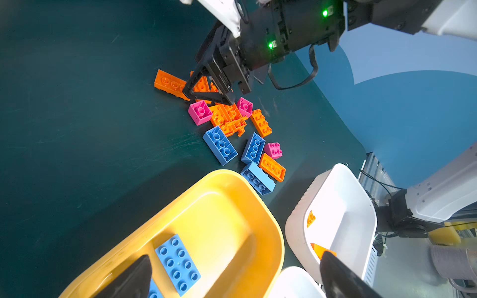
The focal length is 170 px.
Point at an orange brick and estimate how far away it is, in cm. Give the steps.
Pixel: (269, 165)
Opposite edges: (260, 158), (284, 176)
Apparent size = sqrt((284 - 260)**2 + (176 - 158)**2) = 30 px
Real size ~ 6.6 cm
Distance from the camera = focal length * real size / apparent size = 170 * 6.6 / 30 = 37.4 cm
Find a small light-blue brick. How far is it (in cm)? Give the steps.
Pixel: (252, 173)
Opposite edges: (246, 166), (271, 192)
Apparent size = sqrt((271 - 246)**2 + (192 - 166)**2) = 36 px
Real size ~ 6.9 cm
Distance from the camera = focal length * real size / apparent size = 170 * 6.9 / 36 = 32.6 cm
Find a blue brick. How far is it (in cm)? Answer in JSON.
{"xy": [176, 260], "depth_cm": 21.4}
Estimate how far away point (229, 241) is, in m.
0.275
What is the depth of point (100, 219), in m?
0.208
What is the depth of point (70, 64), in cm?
24.3
